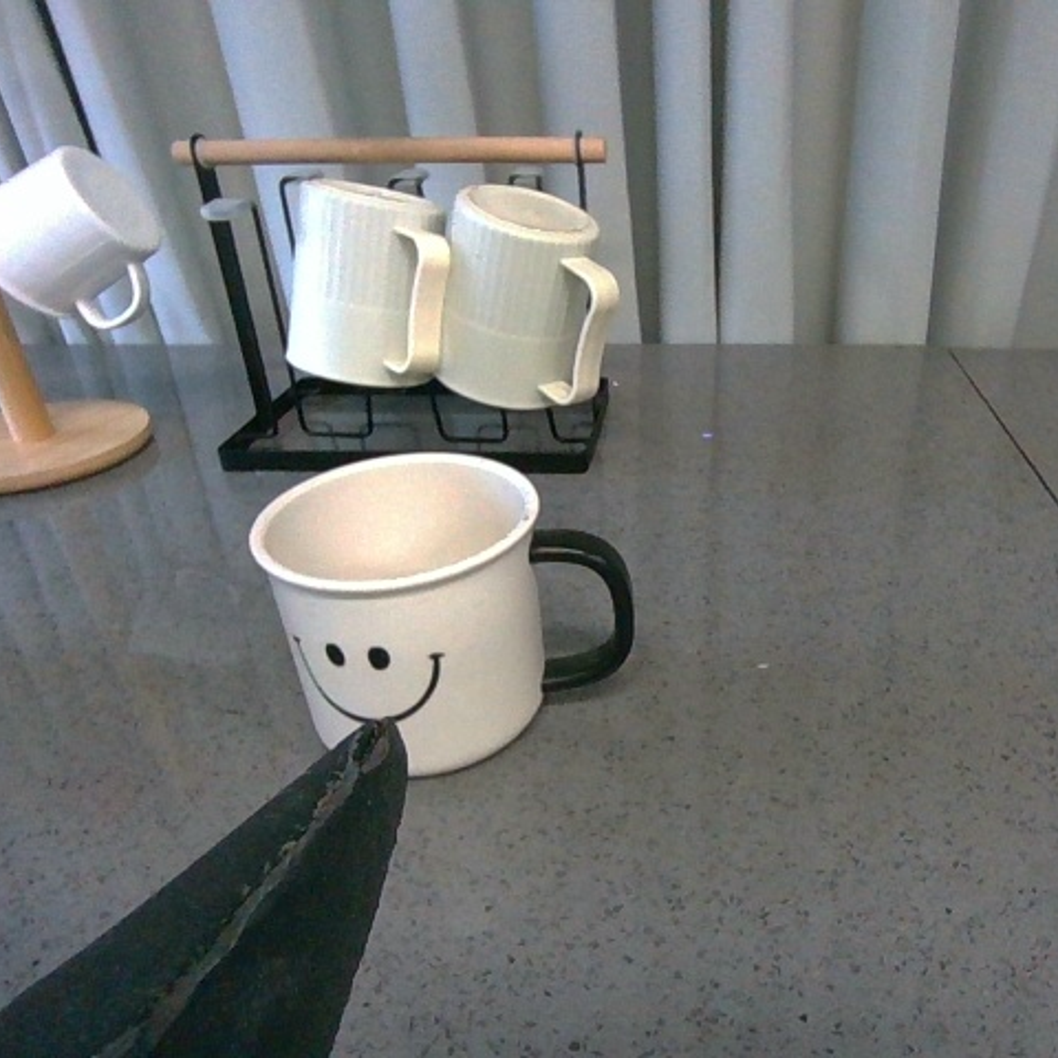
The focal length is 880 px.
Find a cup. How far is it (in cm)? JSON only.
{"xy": [389, 644], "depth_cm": 27.5}
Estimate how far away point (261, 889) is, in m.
0.07
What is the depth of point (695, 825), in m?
0.29
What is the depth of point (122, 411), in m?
0.60
